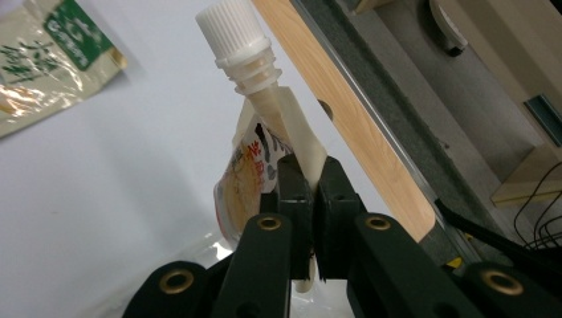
* **more distant: the white cap near (235, 32) or the spot at (23, 139):** The spot at (23, 139).
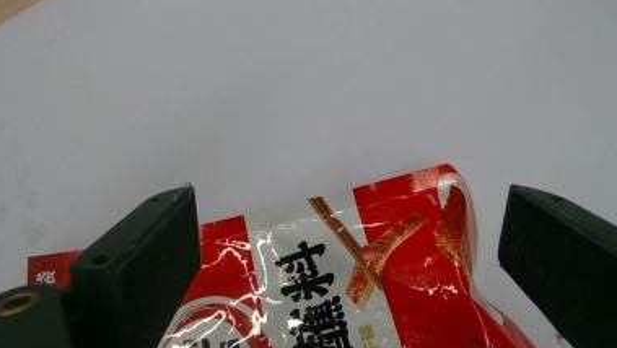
* **more distant: the spot at (598, 44) or the red packet near (389, 298):** The spot at (598, 44).
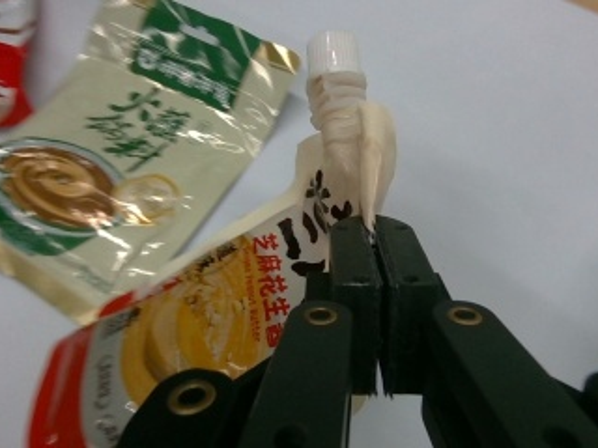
* **more distant: the spot at (380, 38) or the white cap near (335, 49):** The spot at (380, 38).
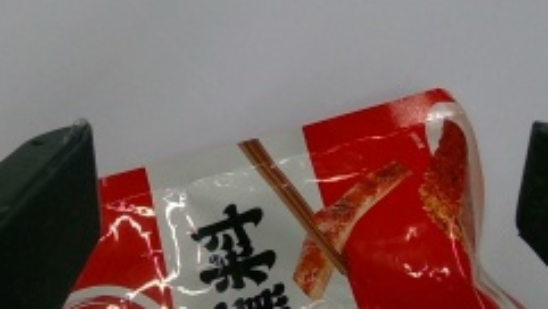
* **more distant: the spot at (194, 107) or the red snack bag near (308, 289):** The spot at (194, 107).
